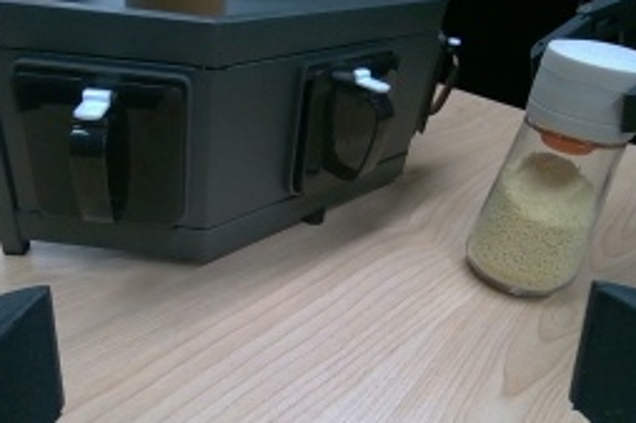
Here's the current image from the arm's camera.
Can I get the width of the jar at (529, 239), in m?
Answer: 0.052 metres
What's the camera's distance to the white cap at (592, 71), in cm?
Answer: 25.1 centimetres
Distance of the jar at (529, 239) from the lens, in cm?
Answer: 29.9 centimetres
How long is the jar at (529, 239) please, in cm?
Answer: 13.6 centimetres
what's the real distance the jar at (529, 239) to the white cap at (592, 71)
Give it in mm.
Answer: 90 millimetres
